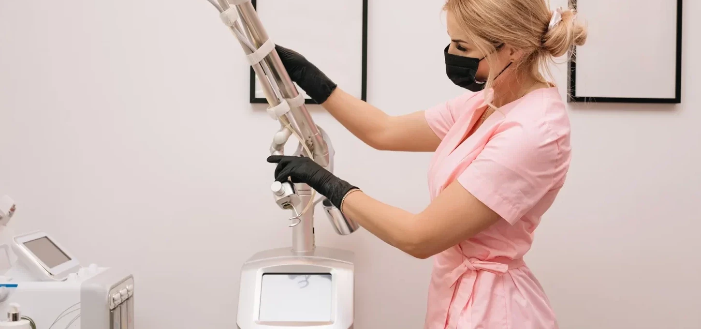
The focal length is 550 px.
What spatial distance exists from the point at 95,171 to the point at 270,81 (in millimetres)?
661

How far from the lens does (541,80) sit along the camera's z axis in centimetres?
109

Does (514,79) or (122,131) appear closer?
(514,79)

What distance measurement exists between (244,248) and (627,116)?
1.14m

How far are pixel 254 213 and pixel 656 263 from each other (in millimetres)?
1160

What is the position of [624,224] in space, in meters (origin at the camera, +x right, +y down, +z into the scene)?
(0.79, 0.17, 1.57)

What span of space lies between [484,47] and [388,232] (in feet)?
1.26

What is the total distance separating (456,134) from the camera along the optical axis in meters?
1.16

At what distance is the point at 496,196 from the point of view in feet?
3.13

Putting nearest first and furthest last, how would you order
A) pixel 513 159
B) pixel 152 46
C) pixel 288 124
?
pixel 513 159 < pixel 288 124 < pixel 152 46

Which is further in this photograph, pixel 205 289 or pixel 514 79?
pixel 205 289

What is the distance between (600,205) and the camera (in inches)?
61.3

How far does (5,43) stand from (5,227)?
0.53 metres

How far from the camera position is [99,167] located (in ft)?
4.90

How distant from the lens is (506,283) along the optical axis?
41.6 inches

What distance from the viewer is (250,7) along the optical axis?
107 cm

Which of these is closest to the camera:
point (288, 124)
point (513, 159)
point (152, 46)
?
point (513, 159)

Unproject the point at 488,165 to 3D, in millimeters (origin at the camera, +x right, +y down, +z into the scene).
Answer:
(240, 1, 952)

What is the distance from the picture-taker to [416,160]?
1.53 m

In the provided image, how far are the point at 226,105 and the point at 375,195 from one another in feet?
1.57

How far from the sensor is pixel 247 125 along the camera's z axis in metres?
1.49

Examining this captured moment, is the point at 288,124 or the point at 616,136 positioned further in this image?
the point at 616,136

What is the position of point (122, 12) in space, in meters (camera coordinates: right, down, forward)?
(-0.61, -0.41, 1.47)
